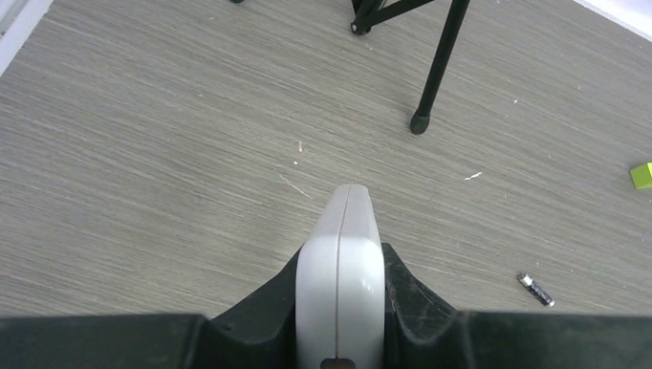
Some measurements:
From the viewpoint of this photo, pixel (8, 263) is 12 inches away.
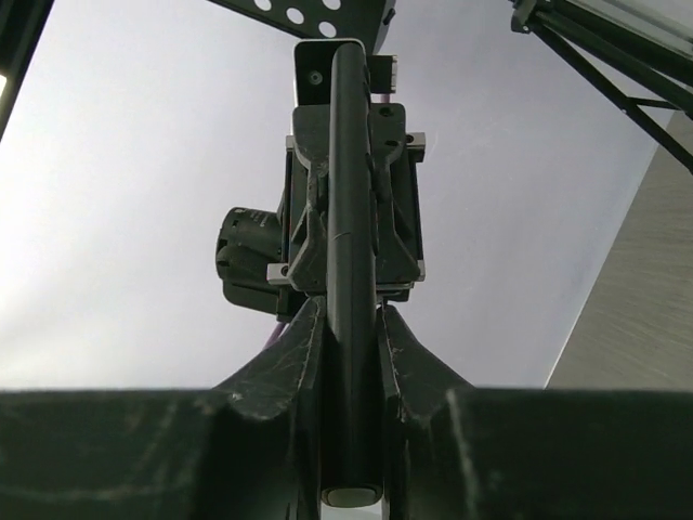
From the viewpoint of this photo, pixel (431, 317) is 30 inches away.
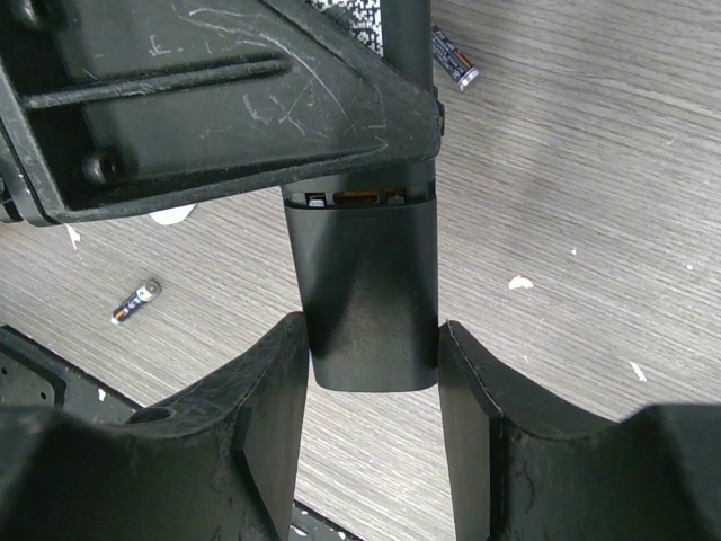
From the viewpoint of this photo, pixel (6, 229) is 14 inches away.
